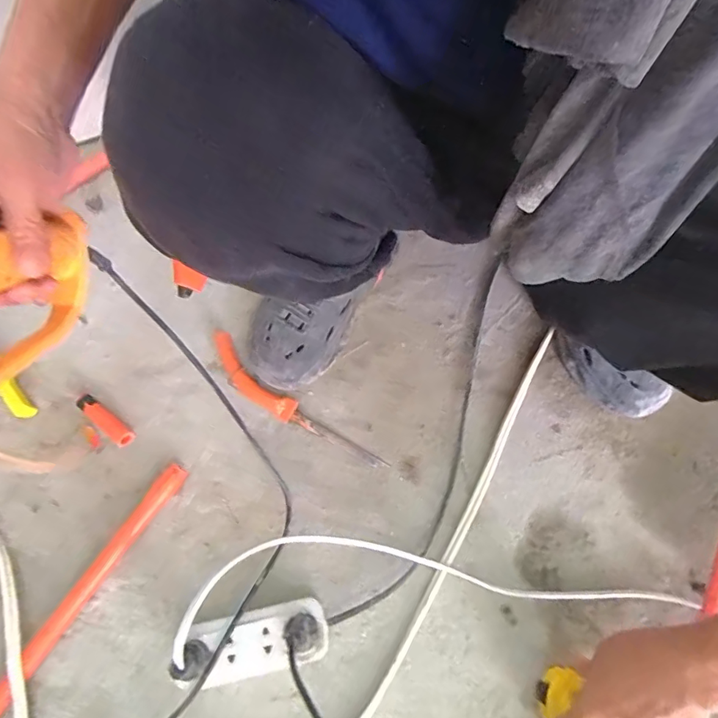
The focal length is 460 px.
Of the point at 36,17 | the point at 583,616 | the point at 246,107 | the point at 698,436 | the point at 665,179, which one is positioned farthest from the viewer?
the point at 698,436

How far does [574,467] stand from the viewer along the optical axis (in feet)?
1.820

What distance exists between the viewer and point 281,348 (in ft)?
1.861

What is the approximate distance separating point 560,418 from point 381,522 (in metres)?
0.252

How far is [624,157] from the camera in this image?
189 millimetres

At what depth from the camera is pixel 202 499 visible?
557 millimetres

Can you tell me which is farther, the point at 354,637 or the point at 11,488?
the point at 11,488

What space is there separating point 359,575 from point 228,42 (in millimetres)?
499

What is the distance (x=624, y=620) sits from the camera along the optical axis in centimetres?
50.2

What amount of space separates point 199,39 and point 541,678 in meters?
0.614

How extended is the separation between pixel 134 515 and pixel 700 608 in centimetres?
62.7

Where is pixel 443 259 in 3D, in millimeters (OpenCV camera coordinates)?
(116, -137, 637)

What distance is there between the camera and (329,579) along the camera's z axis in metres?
0.519

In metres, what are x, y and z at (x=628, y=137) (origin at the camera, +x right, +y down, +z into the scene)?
(0.106, -0.087, 0.182)

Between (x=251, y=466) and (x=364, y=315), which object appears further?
(x=364, y=315)

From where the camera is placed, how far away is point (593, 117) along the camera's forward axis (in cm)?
19.0

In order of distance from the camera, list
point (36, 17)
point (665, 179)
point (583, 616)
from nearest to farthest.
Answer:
point (665, 179) → point (36, 17) → point (583, 616)

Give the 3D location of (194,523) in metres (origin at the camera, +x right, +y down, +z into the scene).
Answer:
(-0.196, 0.196, 0.552)

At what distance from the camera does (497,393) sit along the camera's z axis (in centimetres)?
58.2

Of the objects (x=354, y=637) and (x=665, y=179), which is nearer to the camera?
(x=665, y=179)

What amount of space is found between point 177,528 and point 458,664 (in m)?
0.349

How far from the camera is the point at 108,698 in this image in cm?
49.6

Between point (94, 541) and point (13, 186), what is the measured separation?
0.424m
